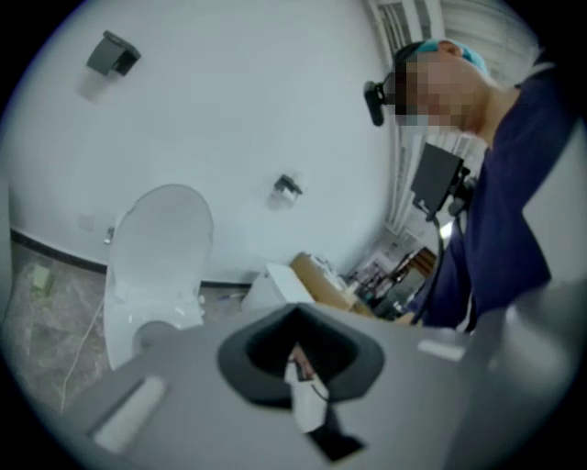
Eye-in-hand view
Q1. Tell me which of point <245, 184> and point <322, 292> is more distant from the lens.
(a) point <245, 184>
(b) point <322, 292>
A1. (b)

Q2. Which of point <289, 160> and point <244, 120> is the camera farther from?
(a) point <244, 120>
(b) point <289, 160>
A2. (b)

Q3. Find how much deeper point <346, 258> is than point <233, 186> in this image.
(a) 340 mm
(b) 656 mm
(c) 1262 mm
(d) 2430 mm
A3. (d)

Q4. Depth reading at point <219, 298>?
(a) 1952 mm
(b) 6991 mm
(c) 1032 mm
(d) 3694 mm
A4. (c)

